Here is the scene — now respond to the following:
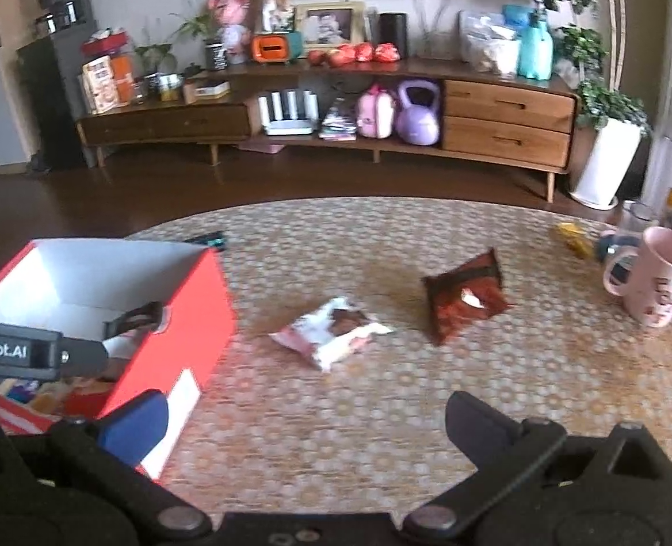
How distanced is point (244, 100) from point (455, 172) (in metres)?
0.988

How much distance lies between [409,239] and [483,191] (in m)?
1.247

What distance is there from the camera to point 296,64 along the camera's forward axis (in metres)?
1.711

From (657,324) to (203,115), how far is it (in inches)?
75.96

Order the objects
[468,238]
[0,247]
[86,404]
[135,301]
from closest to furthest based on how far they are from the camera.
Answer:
[86,404] → [135,301] → [468,238] → [0,247]

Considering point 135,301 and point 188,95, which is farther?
point 188,95

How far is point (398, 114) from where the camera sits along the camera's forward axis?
5.459 ft

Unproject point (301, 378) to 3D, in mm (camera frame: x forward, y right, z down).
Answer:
(401, -32, 100)

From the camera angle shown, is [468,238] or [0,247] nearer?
[468,238]

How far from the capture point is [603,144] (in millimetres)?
1355

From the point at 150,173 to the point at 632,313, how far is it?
2.202 meters

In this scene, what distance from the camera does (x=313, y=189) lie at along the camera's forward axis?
5.818 ft

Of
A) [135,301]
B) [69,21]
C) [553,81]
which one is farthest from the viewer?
[69,21]

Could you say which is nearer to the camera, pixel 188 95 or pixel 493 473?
pixel 493 473

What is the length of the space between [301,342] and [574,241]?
0.416m

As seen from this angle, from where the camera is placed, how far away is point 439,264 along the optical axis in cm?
52.9

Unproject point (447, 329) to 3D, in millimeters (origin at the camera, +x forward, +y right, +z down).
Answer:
(420, 113, 56)

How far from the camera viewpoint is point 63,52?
1837 mm

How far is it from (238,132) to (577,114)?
144.4cm

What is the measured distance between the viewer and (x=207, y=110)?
72.11 inches

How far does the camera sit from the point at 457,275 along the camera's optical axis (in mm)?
421

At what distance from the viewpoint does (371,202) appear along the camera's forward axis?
661mm

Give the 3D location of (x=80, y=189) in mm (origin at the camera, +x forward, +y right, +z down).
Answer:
(2070, -1421, -490)
